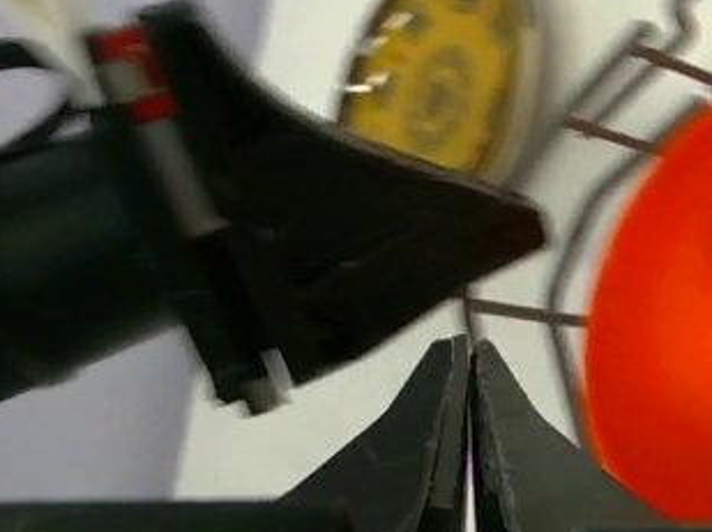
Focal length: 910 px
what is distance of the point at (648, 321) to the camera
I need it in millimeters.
About 249mm from the camera.

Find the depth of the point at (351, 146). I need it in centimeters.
Depth: 23.1cm.

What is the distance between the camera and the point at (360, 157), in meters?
Roughly 0.233m from the viewpoint.

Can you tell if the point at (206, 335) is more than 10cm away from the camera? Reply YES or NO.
YES

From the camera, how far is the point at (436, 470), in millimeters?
The point at (436, 470) sits about 89mm away.

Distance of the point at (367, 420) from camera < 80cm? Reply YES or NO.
YES

